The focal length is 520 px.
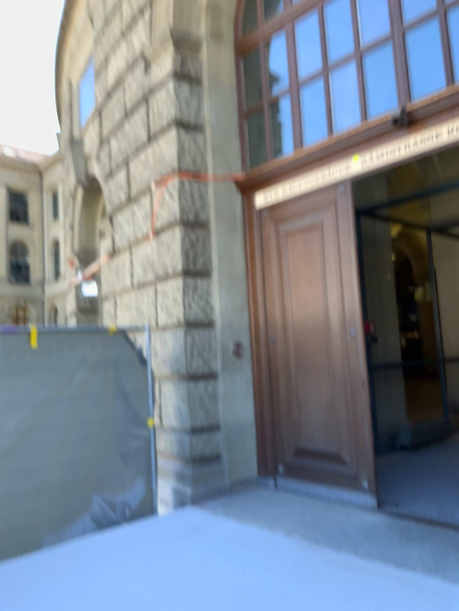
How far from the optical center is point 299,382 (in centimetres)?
491

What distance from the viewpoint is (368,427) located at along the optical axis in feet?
14.5

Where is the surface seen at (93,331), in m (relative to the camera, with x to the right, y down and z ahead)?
(-1.24, 0.25, 4.68)

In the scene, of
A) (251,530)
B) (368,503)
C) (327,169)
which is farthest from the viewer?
(327,169)

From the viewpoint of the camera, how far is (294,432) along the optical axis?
195 inches

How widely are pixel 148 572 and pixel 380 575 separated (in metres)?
1.43

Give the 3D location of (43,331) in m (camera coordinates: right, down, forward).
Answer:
(-1.57, 0.23, 4.33)

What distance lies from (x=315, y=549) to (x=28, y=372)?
2.60 metres

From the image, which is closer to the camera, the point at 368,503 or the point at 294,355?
the point at 368,503

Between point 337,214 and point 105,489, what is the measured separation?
329 centimetres

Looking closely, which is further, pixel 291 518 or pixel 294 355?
pixel 294 355

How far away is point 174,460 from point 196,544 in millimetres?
1294

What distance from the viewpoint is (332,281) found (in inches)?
184

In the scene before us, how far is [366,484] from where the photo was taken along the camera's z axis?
4.35m

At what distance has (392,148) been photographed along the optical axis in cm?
417

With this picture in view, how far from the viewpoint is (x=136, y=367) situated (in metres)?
4.91

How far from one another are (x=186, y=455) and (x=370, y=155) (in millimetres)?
3184

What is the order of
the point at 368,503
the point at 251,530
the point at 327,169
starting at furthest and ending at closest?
1. the point at 327,169
2. the point at 368,503
3. the point at 251,530

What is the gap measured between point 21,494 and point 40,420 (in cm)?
62

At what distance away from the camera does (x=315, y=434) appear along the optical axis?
476 cm

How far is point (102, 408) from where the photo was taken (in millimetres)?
4762

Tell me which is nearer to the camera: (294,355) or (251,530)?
(251,530)

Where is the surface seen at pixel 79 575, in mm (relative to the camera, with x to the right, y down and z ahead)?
(-985, 1768, 3365)
